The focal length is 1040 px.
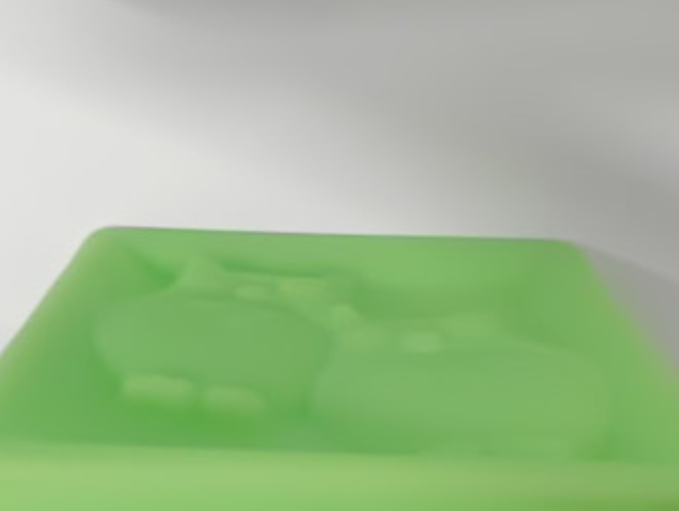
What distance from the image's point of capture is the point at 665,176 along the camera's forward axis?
0.114 meters

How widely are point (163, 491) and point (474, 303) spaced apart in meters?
0.039

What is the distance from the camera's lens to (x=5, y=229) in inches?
4.53

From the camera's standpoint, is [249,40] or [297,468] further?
[249,40]

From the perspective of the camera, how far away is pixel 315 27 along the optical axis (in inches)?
4.29

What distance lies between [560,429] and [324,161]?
0.154 ft

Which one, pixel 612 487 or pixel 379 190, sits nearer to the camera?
pixel 612 487

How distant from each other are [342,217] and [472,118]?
0.018 meters

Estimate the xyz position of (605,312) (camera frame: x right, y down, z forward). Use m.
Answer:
(0.024, 0.005, 0.095)

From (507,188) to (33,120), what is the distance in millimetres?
52

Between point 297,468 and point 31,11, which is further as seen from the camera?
point 31,11

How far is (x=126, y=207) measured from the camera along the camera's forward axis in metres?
0.115

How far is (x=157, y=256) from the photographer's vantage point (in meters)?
0.104

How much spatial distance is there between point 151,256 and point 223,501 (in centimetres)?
4.0

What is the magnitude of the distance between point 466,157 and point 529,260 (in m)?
0.013

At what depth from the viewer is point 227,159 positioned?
0.113m

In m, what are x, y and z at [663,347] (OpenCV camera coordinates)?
(0.037, 0.010, 0.120)

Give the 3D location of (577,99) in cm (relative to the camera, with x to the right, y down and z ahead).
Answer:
(2.5, -1.7, 11.1)

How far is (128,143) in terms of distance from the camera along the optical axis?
4.42 inches

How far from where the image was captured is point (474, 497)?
0.069 m

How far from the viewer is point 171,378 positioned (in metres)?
0.080
